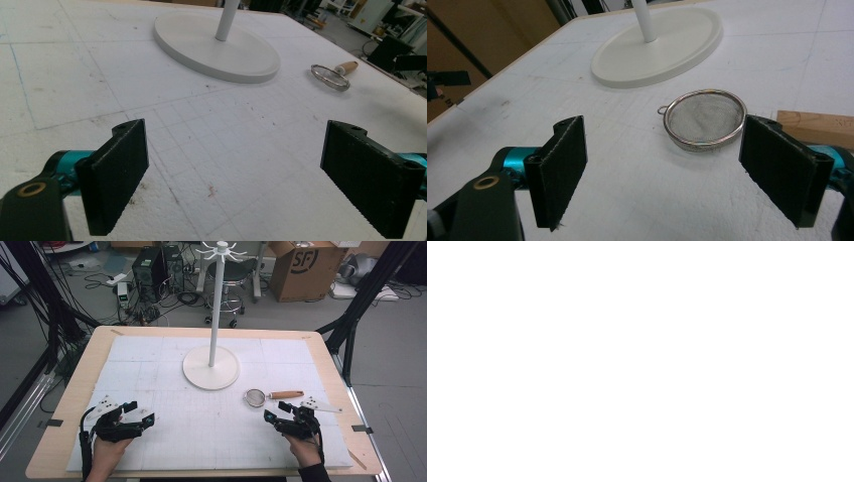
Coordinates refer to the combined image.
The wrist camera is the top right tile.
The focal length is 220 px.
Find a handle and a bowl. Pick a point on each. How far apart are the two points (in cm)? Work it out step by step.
Handle: at (815, 123), depth: about 14.3 cm
Bowl: at (705, 119), depth: about 20.1 cm
Gap across the image: about 5.6 cm
Depth gap = 20.1 - 14.3 = 5.8 cm
Distance = sqrt(gap across the image^2 + depth gap^2) = sqrt(5.6^2 + 5.8^2) = 8.1 cm
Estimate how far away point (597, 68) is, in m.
0.332
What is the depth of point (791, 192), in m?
0.070
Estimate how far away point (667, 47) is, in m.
0.300
